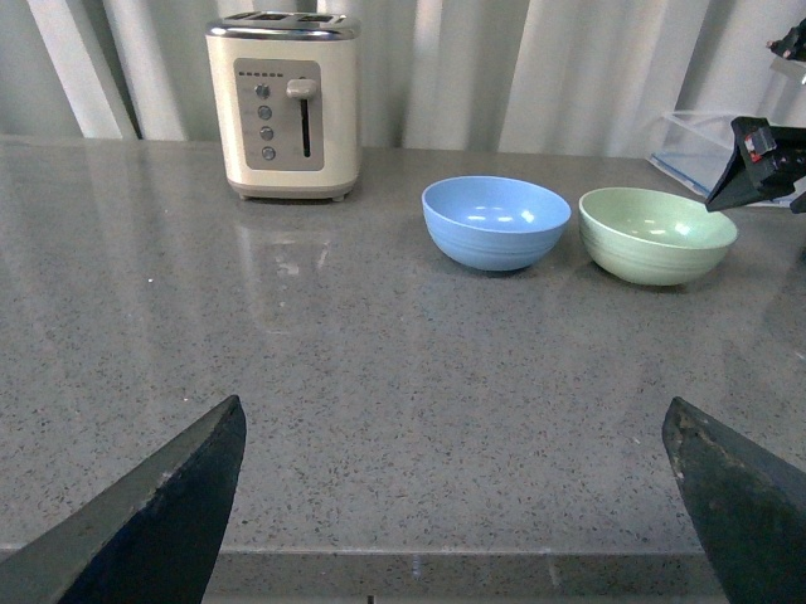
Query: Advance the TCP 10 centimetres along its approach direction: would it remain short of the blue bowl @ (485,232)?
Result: Yes.
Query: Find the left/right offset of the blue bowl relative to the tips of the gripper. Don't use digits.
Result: Six centimetres to the right.
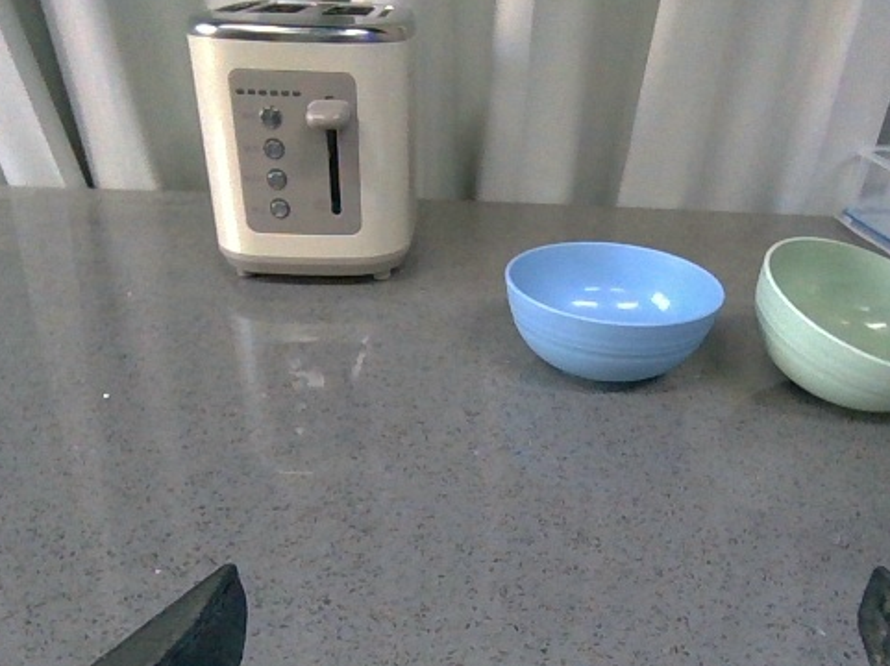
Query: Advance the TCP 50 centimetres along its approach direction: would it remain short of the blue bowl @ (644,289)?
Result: No.
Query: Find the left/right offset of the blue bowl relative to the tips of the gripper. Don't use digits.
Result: Eleven centimetres to the right.
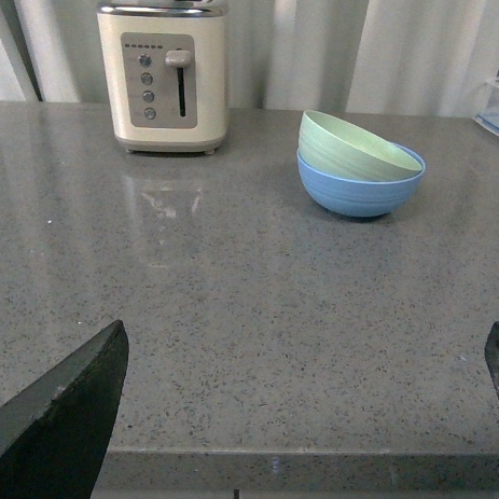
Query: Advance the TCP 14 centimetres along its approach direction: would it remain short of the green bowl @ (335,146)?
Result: Yes.
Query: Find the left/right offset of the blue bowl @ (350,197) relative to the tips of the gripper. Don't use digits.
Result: Eight centimetres to the right.
